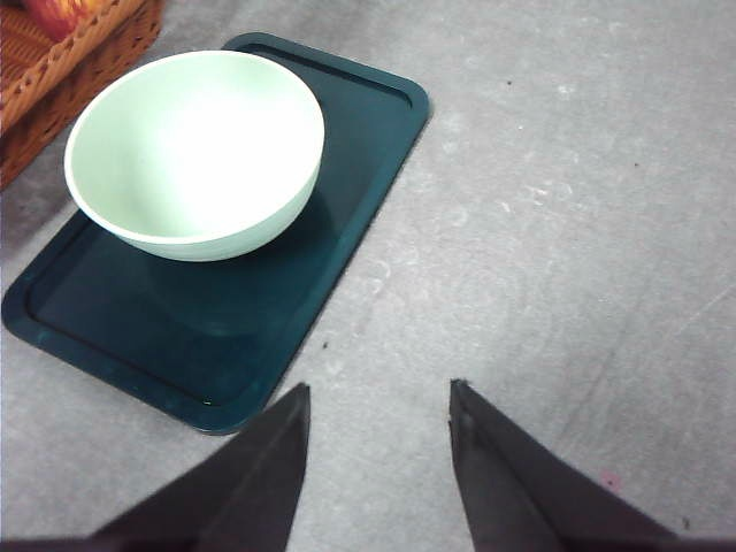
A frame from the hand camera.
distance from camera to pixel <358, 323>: 0.293 m.
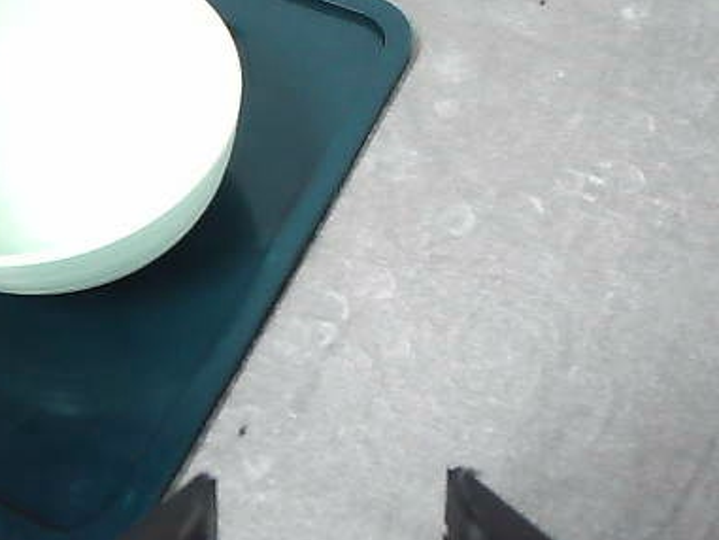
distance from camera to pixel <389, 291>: 0.315 m.
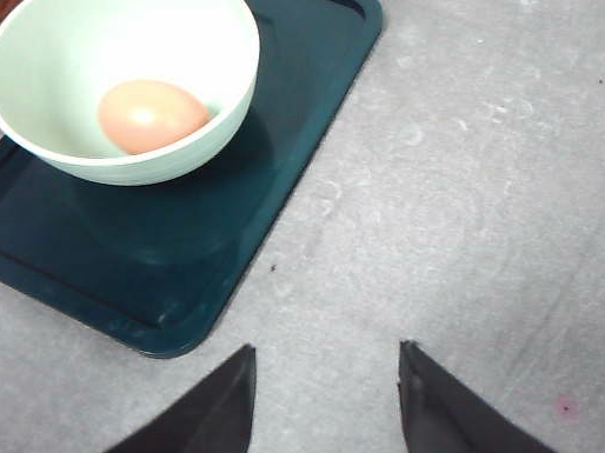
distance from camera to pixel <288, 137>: 0.314 m.
